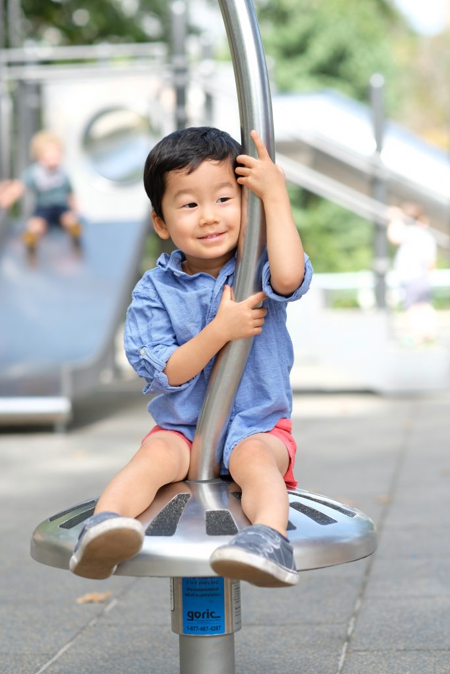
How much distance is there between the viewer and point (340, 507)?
7.55 ft

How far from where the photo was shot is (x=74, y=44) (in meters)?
21.0

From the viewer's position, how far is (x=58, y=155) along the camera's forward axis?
455 inches

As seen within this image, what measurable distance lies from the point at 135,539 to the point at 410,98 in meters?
43.6

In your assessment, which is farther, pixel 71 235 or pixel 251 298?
pixel 71 235

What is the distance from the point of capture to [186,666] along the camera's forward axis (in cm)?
228

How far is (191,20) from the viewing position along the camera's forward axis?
21.6 metres

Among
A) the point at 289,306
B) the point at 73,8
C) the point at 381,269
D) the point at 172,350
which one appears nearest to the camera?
the point at 172,350

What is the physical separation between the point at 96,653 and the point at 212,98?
9125 mm

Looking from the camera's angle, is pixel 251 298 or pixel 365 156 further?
pixel 365 156

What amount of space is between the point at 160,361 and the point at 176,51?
31.0 ft

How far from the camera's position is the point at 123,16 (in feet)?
67.5

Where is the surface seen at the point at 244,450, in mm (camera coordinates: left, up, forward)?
(-42, -250, 2285)

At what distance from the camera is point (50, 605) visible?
3810 mm

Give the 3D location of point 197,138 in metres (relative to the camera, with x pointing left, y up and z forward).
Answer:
(0.06, 0.43, 2.28)

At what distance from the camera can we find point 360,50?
3046cm

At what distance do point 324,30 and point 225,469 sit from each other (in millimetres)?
29485

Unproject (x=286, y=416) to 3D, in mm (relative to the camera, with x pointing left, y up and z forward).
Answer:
(-146, -189, 2477)

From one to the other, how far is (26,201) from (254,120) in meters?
10.6

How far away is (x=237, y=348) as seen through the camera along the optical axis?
227cm

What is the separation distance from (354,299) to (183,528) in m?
12.3

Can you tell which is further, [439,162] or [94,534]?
[439,162]

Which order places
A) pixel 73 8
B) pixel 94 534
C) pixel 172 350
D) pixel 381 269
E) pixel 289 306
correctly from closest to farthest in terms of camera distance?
pixel 94 534
pixel 172 350
pixel 381 269
pixel 289 306
pixel 73 8
